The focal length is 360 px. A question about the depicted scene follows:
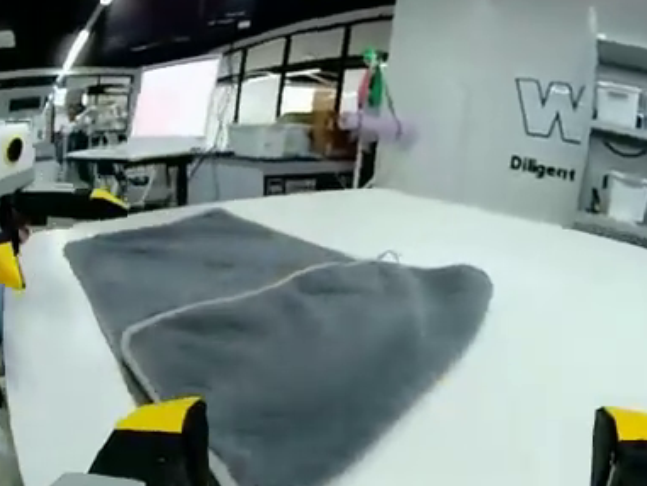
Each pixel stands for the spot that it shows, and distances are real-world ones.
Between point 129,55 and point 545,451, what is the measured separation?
1.24 m

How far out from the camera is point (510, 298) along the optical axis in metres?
0.39

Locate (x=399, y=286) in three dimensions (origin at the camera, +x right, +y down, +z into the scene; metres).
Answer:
(0.079, 0.045, 0.366)

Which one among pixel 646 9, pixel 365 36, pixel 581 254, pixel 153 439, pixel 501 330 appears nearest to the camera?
pixel 153 439

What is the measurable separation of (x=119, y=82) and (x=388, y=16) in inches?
214.46

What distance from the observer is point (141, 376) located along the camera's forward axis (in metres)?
0.20

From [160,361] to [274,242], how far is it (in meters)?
0.32

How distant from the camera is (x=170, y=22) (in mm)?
772

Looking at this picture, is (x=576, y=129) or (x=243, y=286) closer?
(x=243, y=286)

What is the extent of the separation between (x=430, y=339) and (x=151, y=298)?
26.8 centimetres

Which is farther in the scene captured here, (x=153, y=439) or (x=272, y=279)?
(x=272, y=279)

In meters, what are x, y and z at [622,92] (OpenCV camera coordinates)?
(1.608, -0.873, 1.351)

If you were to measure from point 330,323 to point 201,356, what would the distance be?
109 millimetres

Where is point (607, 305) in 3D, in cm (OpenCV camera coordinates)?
(37.5, 8.5, 36.7)

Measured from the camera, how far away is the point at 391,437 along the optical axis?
0.19 meters

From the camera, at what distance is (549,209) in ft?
7.52

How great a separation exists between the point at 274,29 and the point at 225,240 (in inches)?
204.94

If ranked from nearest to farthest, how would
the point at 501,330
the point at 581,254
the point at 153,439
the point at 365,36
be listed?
the point at 153,439 < the point at 501,330 < the point at 581,254 < the point at 365,36

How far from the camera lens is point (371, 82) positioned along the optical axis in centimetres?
253.0

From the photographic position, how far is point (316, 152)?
9.904 ft

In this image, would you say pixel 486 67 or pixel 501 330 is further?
pixel 486 67

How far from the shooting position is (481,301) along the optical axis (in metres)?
0.32

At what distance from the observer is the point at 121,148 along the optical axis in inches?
31.92
